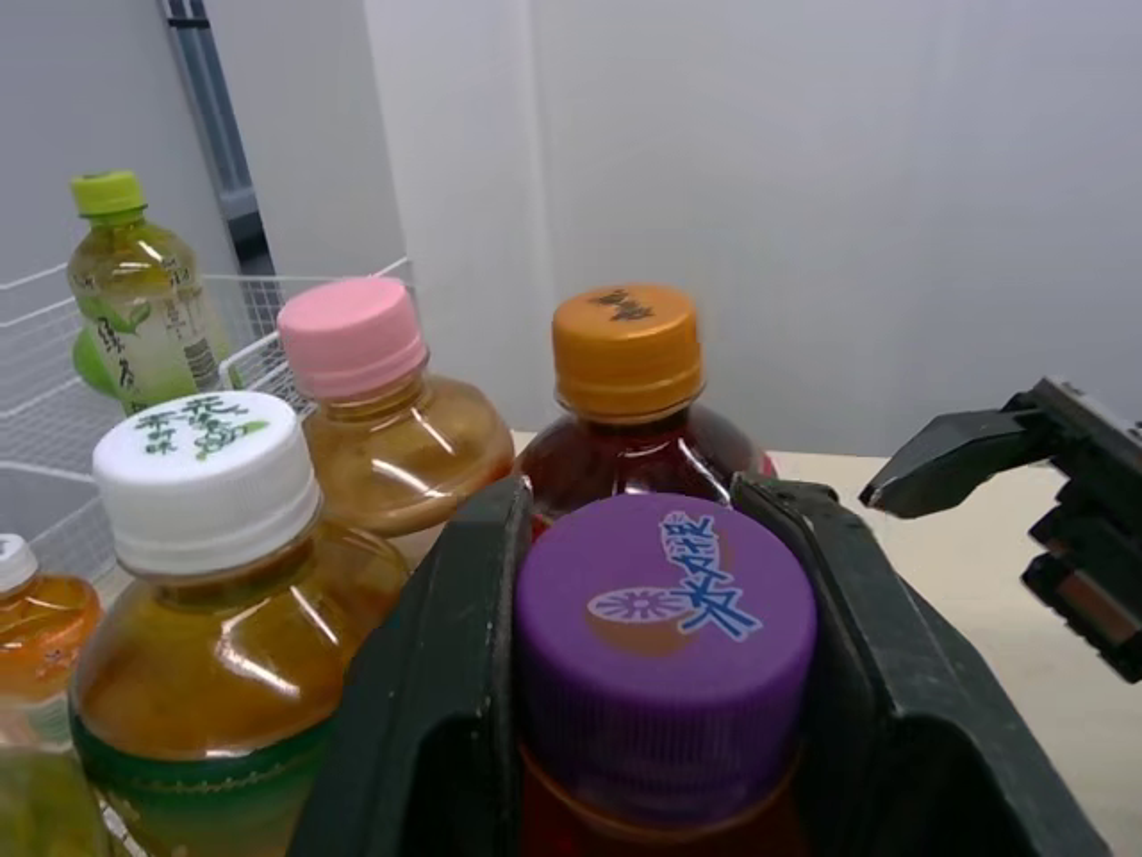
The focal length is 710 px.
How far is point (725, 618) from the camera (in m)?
0.067
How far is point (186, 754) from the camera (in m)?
0.106
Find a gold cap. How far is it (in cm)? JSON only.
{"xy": [616, 349], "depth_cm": 11.6}
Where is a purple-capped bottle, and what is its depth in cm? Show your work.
Location: (668, 615)
Opposite edges: (520, 675), (805, 675)
Apparent size = 805 − 520 = 285 px
True size ≈ 2.7 cm
Depth = focal length × true size ÷ apparent size = 710 × 2.7 ÷ 285 = 6.7 cm
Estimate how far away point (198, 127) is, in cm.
76.9
